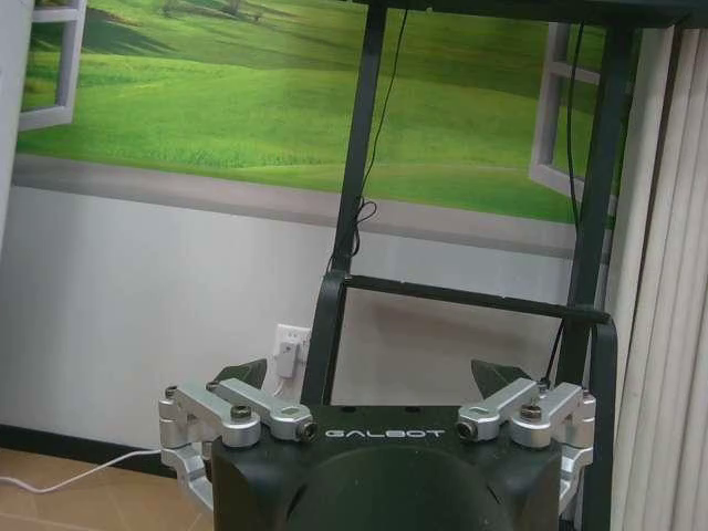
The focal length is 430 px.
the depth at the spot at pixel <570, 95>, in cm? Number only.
103.1

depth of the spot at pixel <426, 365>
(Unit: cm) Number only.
107.4

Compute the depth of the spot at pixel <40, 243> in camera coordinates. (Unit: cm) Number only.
112.9

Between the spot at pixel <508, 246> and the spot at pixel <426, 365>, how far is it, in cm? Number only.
35.6

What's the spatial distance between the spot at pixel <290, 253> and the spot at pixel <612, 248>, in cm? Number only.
76.1

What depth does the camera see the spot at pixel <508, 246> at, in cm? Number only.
105.8

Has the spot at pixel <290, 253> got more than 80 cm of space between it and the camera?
Yes.

